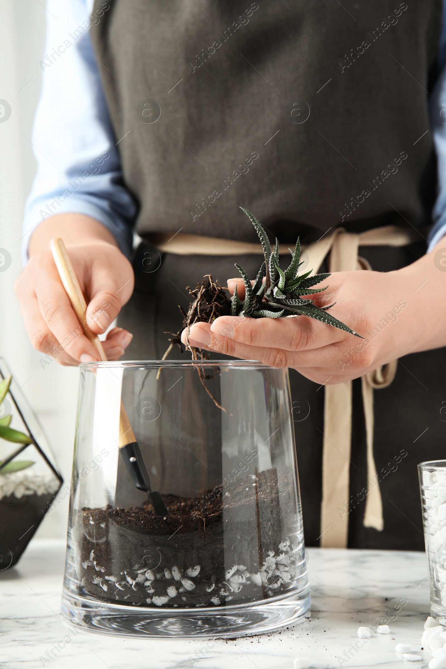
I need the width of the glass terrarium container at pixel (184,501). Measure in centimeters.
18.3
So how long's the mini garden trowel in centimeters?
19.8
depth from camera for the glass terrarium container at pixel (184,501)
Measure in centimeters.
50.9
